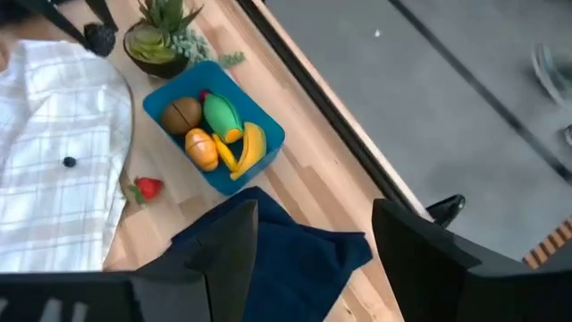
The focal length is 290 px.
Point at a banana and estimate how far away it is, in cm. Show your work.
Position in the image: (225, 155)
Endpoints: (213, 136), (235, 168)
Size in pixels = √((235 − 213)² + (168 − 136)²) = 39 px
Real size ≈ 6.0 cm
Depth = focal length × real size / size in pixels = 290 × 6.0 / 39 = 44.6 cm
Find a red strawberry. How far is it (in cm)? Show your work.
Position in the image: (146, 189)
Endpoints: (141, 177), (152, 197)
Size in pixels = √((152 − 141)² + (197 − 177)²) = 23 px
Real size ≈ 3.1 cm
Depth = focal length × real size / size in pixels = 290 × 3.1 / 23 = 39.1 cm
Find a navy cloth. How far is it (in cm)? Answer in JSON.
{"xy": [308, 258], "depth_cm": 39.3}
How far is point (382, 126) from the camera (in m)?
1.506
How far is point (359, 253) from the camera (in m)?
0.389
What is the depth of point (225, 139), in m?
0.441
